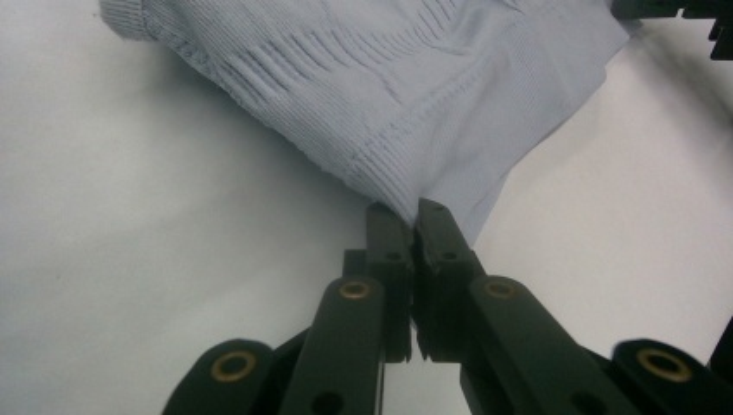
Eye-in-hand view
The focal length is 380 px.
When you look at this picture and think about how far things are from the camera, which would you say is nearer, point column 208, row 142 or point column 566, row 142?
Point column 208, row 142, it seems.

When you look at this picture and think about how far things are from the camera, which would you say is nearer, point column 426, row 284 or point column 180, row 220?
Point column 426, row 284, it seems.

When you look at this picture and think about how far things are from the camera, which would you say is nearer, point column 68, row 127 or point column 680, row 140?
Point column 68, row 127, it seems.

i need the depth for point column 429, row 365
No need to be exact.
Estimated at 6 in.

What's the as-the-crow-flies distance from point column 680, row 140 to point column 566, row 142? No need to be exact.
~5 in

Kindly provide the distance between point column 180, row 220 and point column 426, row 284. No need to be exact.
approx 4 in

